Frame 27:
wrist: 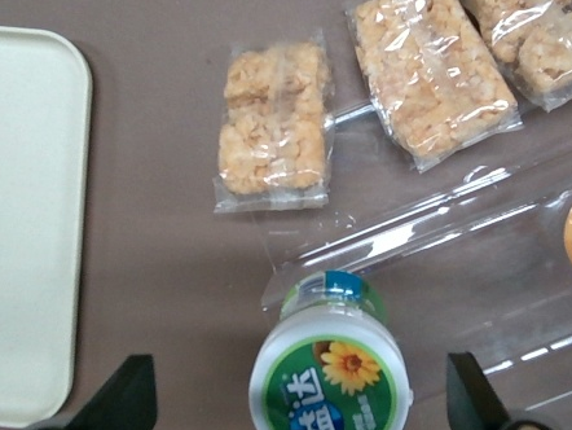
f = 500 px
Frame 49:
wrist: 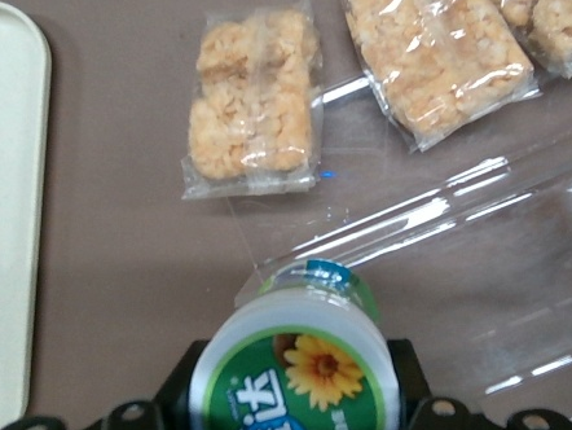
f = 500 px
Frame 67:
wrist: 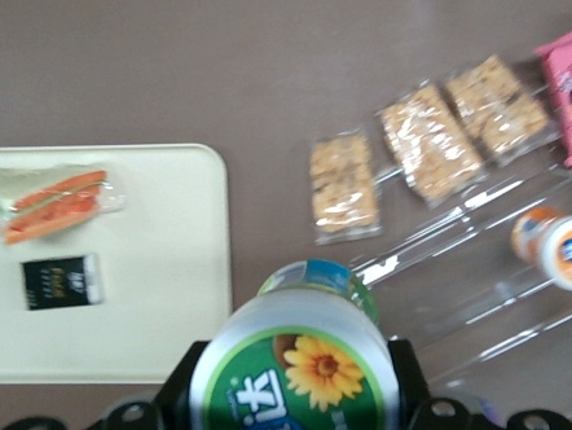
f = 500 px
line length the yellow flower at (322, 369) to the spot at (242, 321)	24mm.
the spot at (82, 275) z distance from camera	556mm.
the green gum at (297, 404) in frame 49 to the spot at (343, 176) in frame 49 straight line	179mm.
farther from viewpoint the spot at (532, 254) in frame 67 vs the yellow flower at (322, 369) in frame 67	The spot at (532, 254) in frame 67.
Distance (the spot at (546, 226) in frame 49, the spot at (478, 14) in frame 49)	127mm.
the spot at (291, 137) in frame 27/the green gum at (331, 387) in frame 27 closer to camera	The green gum at (331, 387) in frame 27.
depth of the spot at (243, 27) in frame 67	531mm.
